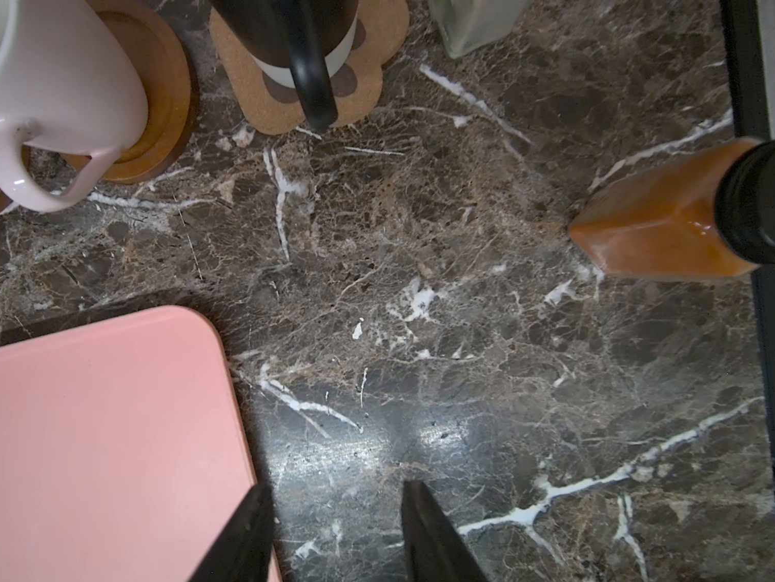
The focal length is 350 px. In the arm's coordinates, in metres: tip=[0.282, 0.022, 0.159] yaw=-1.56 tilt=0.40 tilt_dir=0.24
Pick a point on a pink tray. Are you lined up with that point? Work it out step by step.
Pink tray: pixel (49, 469)
Going straight down, the gripper lands at: (354, 363)
Gap right in the image ≈ -0.238 m
Gap up in the image ≈ -0.082 m
Image right, in the arm's axes = (cos(yaw), sin(yaw)) = (cos(-1.56), sin(-1.56)) = (0.011, -1.000)
Image up, in the arm's axes = (-sin(yaw), cos(yaw)) = (1.000, 0.011)
Move = gap right · image right + gap up · image up = -0.238 · (0.011, -1.000) + (-0.082) · (1.000, 0.011) = (-0.085, 0.237) m
Goal = tip + move = (0.282, 0.022) + (-0.085, 0.237) = (0.197, 0.259) m
Length of the move = √((-0.085)² + 0.237²) = 0.252 m
Lined up (within 0.02 m)? 0.252 ≥ 0.02, so no
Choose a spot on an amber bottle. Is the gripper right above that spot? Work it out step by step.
Amber bottle: pixel (729, 210)
Going straight down, the gripper lands at: (354, 363)
Gap right in the image ≈ 0.143 m
Gap up in the image ≈ 0.080 m
Image right, in the arm's axes = (cos(yaw), sin(yaw)) = (cos(-1.56), sin(-1.56)) = (0.011, -1.000)
Image up, in the arm's axes = (-sin(yaw), cos(yaw)) = (1.000, 0.011)
Move = gap right · image right + gap up · image up = 0.143 · (0.011, -1.000) + 0.080 · (1.000, 0.011) = (0.082, -0.142) m
Goal = tip + move = (0.282, 0.022) + (0.082, -0.142) = (0.364, -0.120) m
Length of the move = √(0.082² + (-0.142)²) = 0.164 m
Lined up (within 0.02 m)? 0.164 ≥ 0.02, so no
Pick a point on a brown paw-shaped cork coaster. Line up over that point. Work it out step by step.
Brown paw-shaped cork coaster: pixel (268, 101)
Going straight down, the gripper lands at: (354, 363)
Gap right in the image ≈ -0.057 m
Gap up in the image ≈ 0.165 m
Image right, in the arm's axes = (cos(yaw), sin(yaw)) = (cos(-1.56), sin(-1.56)) = (0.011, -1.000)
Image up, in the arm's axes = (-sin(yaw), cos(yaw)) = (1.000, 0.011)
Move = gap right · image right + gap up · image up = -0.057 · (0.011, -1.000) + 0.165 · (1.000, 0.011) = (0.164, 0.059) m
Goal = tip + move = (0.282, 0.022) + (0.164, 0.059) = (0.446, 0.081) m
Length of the move = √(0.164² + 0.059²) = 0.174 m
Lined up to begin with (within 0.02 m)? 0.174 ≥ 0.02, so no
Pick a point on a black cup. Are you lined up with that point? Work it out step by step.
Black cup: pixel (288, 33)
Going straight down, the gripper lands at: (354, 363)
Gap right in the image ≈ -0.023 m
Gap up in the image ≈ 0.147 m
Image right, in the arm's axes = (cos(yaw), sin(yaw)) = (cos(-1.56), sin(-1.56)) = (0.011, -1.000)
Image up, in the arm's axes = (-sin(yaw), cos(yaw)) = (1.000, 0.011)
Move = gap right · image right + gap up · image up = -0.023 · (0.011, -1.000) + 0.147 · (1.000, 0.011) = (0.147, 0.025) m
Goal = tip + move = (0.282, 0.022) + (0.147, 0.025) = (0.429, 0.047) m
Length of the move = √(0.147² + 0.025²) = 0.149 m
Lined up (within 0.02 m)? 0.149 ≥ 0.02, so no
